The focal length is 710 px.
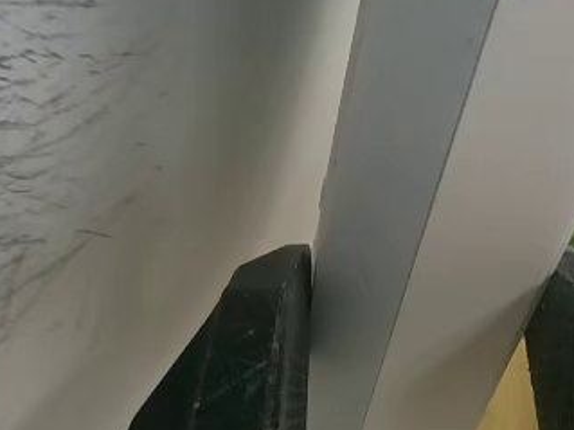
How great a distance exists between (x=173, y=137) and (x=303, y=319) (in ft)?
0.126

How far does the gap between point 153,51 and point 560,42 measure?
0.172ft

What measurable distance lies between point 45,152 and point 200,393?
3.5cm

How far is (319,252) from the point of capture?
8.3 cm

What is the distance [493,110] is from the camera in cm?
6.9

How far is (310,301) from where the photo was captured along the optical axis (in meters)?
0.087

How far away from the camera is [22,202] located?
0.277ft

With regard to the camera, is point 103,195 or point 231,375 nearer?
point 231,375

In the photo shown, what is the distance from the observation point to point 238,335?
0.239ft

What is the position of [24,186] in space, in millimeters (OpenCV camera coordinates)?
(-30, -3, 84)

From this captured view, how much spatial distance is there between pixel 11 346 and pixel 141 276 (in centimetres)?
2.5

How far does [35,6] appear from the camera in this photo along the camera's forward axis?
0.073 metres

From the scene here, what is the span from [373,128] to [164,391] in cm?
3.3

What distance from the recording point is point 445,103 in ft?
0.229

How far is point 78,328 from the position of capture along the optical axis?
105 mm

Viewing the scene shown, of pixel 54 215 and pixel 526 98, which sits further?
pixel 54 215

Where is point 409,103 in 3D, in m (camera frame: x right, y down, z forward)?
(0.012, -0.011, 0.071)

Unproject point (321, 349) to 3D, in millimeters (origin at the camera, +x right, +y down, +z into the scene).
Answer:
(4, 17, 92)

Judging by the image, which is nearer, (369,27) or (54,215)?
(369,27)

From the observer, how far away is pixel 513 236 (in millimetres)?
77
